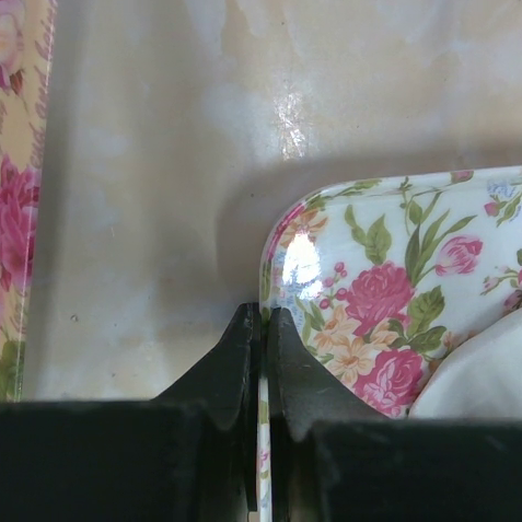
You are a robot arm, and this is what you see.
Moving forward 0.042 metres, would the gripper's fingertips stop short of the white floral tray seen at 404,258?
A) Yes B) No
B
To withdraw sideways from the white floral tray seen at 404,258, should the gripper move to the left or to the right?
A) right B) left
B
